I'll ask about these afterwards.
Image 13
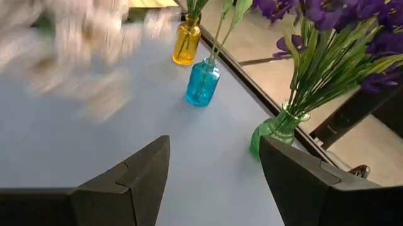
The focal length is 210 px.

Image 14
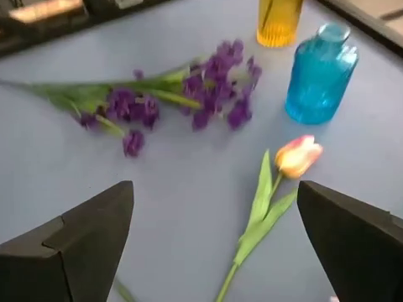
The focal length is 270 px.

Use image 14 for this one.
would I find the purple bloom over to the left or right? Left
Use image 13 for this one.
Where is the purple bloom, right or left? Right
